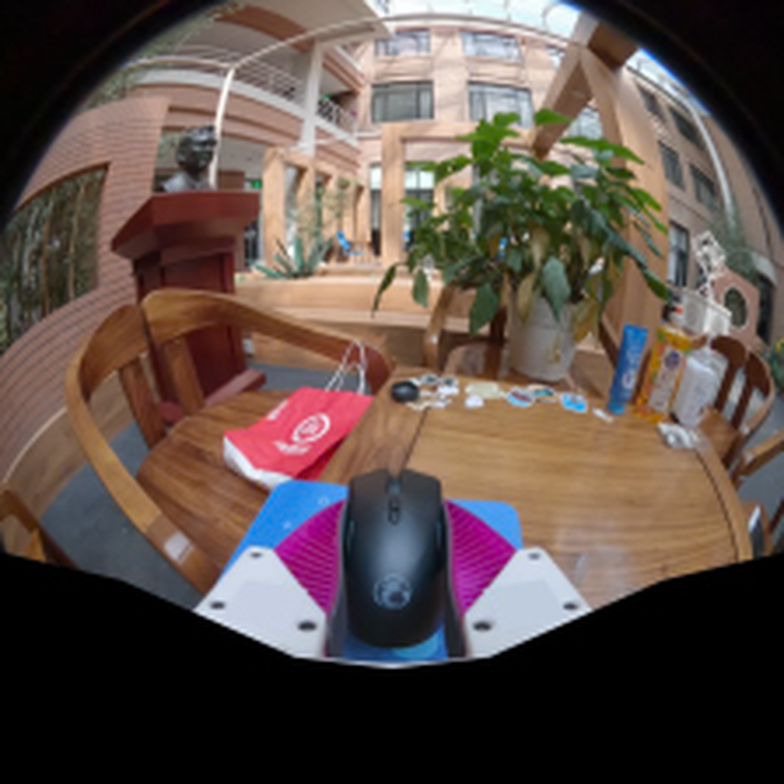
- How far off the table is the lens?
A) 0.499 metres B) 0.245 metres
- B
